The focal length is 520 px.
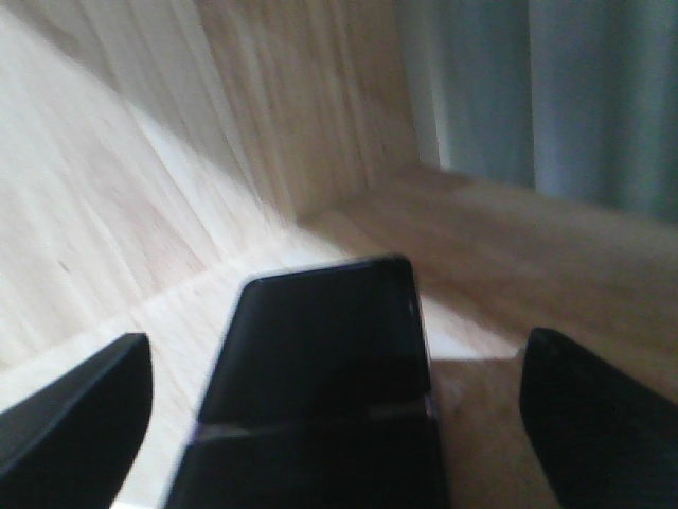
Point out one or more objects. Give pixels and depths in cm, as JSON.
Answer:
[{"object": "phone", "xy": [319, 371], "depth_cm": 14.1}]

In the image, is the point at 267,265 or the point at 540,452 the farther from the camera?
the point at 267,265

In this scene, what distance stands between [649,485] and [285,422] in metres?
0.076

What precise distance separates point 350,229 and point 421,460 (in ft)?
0.528

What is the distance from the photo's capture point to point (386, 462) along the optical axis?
0.367ft

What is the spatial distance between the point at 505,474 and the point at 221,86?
0.190 m

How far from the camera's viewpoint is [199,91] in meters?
0.232

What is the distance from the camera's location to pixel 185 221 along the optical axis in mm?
243

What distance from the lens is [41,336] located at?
0.739 ft

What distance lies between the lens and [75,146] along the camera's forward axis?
0.210 metres

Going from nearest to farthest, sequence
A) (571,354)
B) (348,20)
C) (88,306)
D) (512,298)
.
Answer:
1. (571,354)
2. (512,298)
3. (88,306)
4. (348,20)

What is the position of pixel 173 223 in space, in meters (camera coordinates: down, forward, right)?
(-0.006, 0.240, -0.077)

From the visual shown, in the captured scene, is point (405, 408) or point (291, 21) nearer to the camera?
point (405, 408)

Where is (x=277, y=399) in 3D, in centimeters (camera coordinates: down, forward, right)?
(4.2, 13.4, -1.6)

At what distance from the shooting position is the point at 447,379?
0.543 ft

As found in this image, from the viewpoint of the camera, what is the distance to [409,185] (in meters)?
0.293

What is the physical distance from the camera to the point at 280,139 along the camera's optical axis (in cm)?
26.1

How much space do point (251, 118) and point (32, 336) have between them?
13.5 cm
